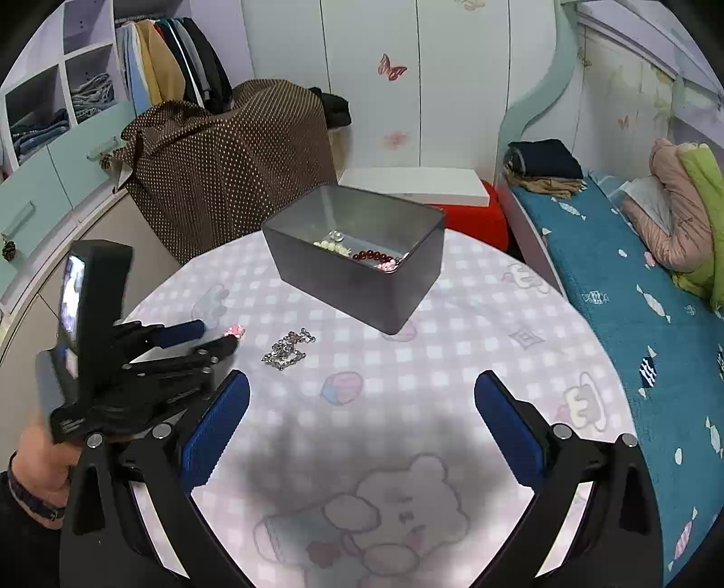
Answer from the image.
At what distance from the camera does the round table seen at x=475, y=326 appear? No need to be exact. I'd estimate 221 mm.
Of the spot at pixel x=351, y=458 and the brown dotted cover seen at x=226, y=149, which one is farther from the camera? The brown dotted cover seen at x=226, y=149 is the more distant one.
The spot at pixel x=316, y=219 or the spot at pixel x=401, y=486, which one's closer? Going with the spot at pixel x=401, y=486.
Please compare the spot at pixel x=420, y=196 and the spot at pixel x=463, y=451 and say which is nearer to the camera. the spot at pixel x=463, y=451
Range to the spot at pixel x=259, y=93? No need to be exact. About 605 mm from the camera.
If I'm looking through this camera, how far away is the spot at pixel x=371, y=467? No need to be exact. It's roughly 155 mm from the lens.
